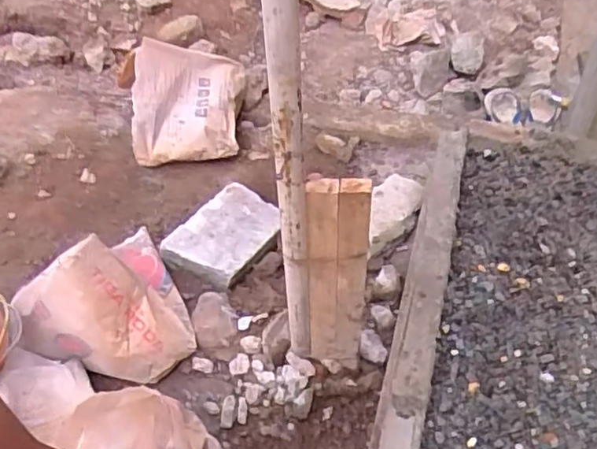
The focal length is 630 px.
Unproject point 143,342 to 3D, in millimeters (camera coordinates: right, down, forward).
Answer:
(-334, 254, 1335)

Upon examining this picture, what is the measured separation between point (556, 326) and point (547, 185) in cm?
37.7

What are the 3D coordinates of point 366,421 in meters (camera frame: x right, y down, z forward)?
(0.156, 0.448, 1.409)

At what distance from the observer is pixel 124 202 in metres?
1.768

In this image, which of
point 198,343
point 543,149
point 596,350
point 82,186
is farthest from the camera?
point 82,186

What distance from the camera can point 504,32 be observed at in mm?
2154

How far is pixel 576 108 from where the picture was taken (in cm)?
179.3

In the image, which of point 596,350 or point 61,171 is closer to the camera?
point 596,350

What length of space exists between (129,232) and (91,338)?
17.08 inches

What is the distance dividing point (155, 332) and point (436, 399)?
0.609 m

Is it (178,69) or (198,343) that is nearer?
(198,343)

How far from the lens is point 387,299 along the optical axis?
1572 mm

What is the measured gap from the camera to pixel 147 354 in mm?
1328

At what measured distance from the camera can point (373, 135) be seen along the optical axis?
195.3cm

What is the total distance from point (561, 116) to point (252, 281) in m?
1.068

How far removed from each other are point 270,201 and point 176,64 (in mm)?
526

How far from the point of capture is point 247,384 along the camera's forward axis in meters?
1.357

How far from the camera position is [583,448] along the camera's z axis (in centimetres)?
117.7

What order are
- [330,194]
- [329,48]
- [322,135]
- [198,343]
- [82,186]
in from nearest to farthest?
[330,194] < [198,343] < [82,186] < [322,135] < [329,48]

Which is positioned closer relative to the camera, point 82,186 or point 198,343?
point 198,343

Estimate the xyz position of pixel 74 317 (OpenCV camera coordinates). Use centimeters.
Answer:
(-46.9, 19.5, 129.8)

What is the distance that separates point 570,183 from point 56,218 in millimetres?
1324

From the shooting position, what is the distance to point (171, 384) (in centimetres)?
137.4
